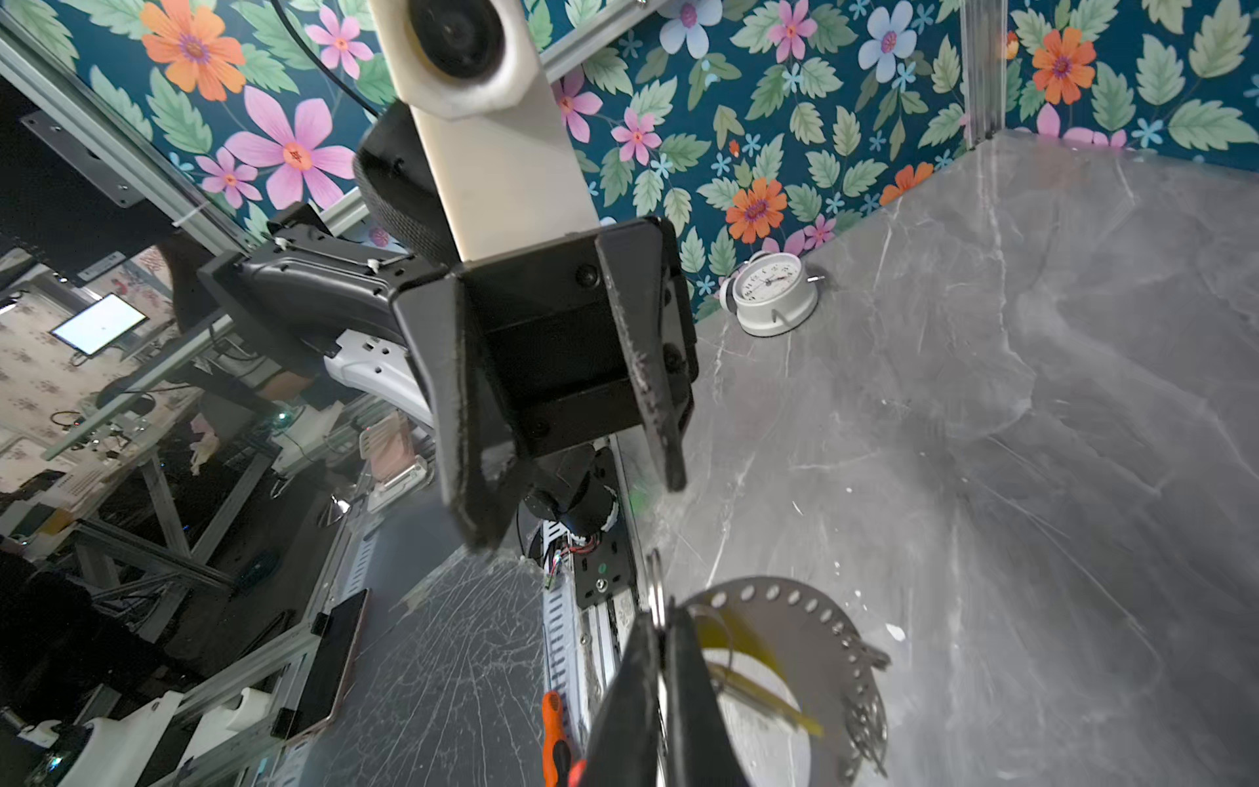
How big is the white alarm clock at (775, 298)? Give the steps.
Real span: about 12.3 cm
Endpoints: (743, 264), (799, 324)
Span in the image = sqrt((799 - 743)^2 + (324 - 264)^2) = 82 px
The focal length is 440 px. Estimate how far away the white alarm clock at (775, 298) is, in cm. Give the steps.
Distance from the camera = focal length * real span / span in the image = 440 * 12.3 / 82 = 66.0 cm
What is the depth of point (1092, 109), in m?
0.568
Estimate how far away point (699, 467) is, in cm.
52.9
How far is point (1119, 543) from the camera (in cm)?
30.8
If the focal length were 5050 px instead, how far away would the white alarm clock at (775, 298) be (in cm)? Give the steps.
Distance from the camera = focal length * real span / span in the image = 5050 * 12.3 / 82 = 757.5 cm
